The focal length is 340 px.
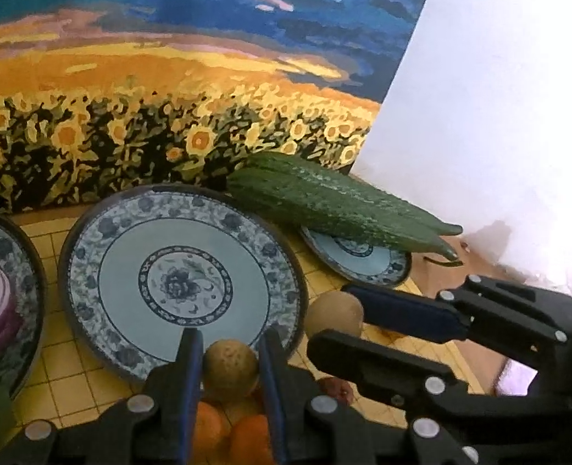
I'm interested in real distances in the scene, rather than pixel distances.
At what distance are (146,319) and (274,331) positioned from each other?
0.116 meters

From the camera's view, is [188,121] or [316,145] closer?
[188,121]

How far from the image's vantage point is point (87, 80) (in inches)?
7.06

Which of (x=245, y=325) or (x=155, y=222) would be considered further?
(x=155, y=222)

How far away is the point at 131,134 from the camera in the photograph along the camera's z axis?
22.8cm

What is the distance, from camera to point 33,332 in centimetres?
14.3

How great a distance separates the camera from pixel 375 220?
30.5 cm

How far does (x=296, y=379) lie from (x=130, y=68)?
0.215m

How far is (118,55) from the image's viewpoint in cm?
18.1

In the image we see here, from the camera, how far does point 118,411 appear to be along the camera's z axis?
6.5cm

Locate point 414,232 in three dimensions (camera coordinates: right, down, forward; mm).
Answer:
(135, -1, 333)

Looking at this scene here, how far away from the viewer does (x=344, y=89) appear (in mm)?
321

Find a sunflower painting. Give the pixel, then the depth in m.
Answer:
(131, 43), 0.181 m

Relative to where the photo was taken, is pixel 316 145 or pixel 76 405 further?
pixel 316 145

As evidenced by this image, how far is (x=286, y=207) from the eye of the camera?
0.273 meters

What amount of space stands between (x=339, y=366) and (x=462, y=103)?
1.286ft

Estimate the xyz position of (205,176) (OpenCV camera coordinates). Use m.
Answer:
(-0.073, -0.052, 0.299)

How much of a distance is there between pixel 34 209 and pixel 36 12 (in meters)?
0.157

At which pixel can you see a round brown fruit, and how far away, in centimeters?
[229, 367], 10.7 centimeters
